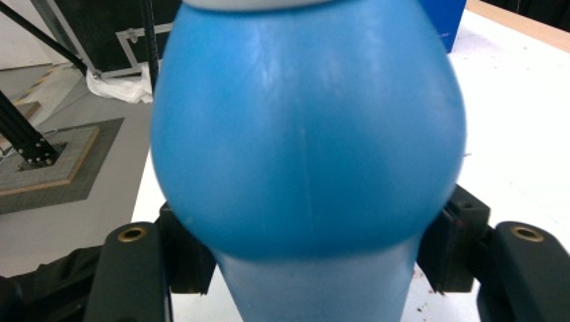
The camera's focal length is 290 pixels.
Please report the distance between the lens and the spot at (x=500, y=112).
around 28.4 centimetres
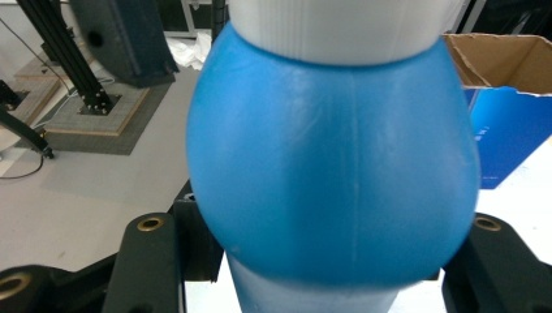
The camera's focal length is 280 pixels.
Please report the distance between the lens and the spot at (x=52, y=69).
around 178.2 centimetres
